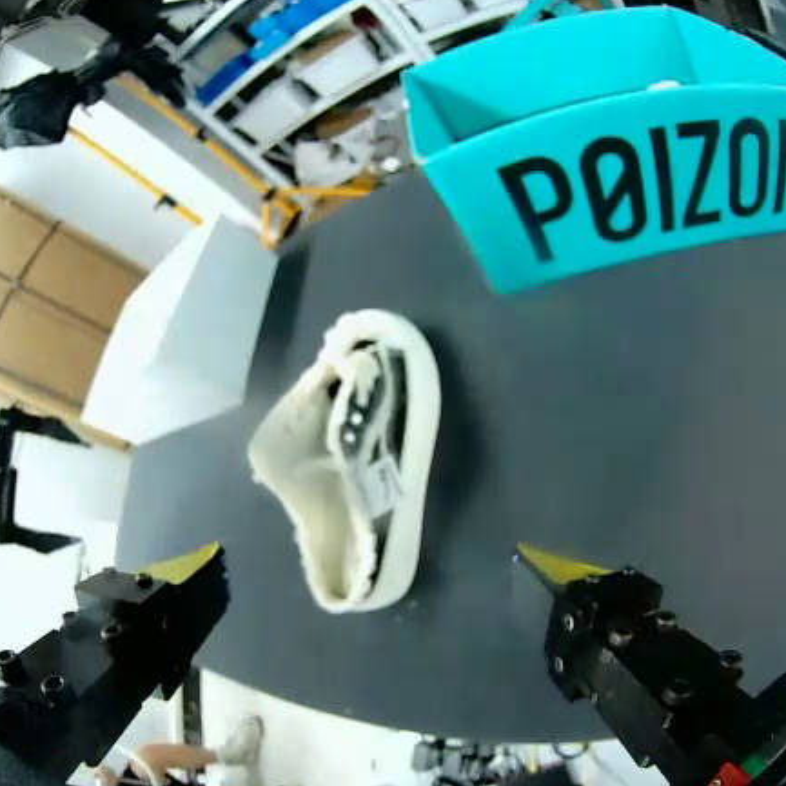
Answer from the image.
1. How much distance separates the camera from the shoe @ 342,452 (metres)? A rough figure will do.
0.25 metres
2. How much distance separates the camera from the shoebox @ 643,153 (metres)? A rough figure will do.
0.16 metres
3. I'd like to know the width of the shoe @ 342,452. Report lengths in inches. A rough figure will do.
6 inches
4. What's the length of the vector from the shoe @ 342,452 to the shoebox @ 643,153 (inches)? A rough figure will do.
12 inches
